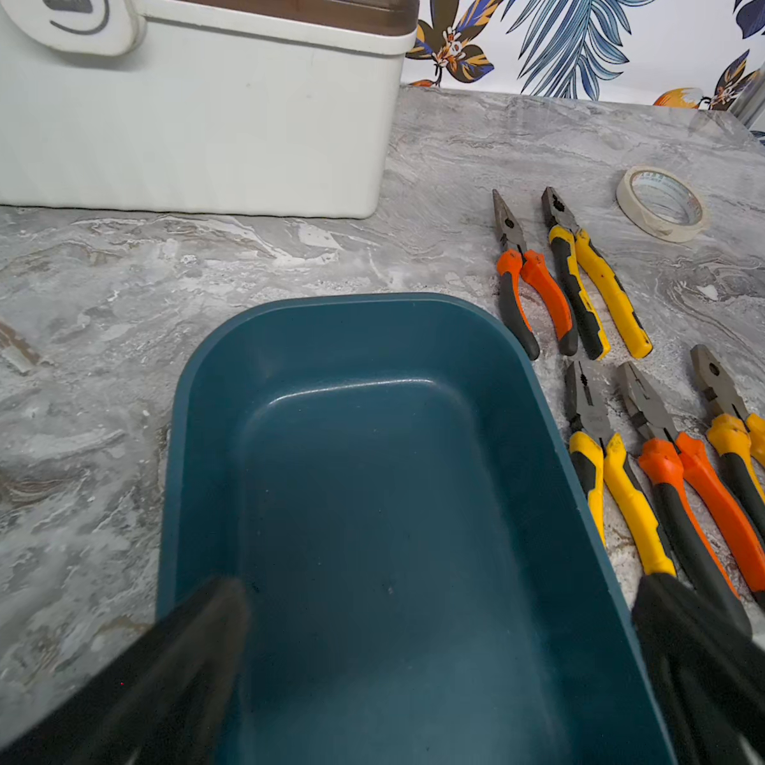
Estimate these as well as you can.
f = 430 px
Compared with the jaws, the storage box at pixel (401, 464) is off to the left.
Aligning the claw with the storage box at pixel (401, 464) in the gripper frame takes 0.023 m to the left and 0.072 m down.
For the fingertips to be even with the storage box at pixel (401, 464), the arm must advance 0.130 m.
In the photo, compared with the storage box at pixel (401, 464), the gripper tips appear lower.
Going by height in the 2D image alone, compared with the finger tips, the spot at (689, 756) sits lower.
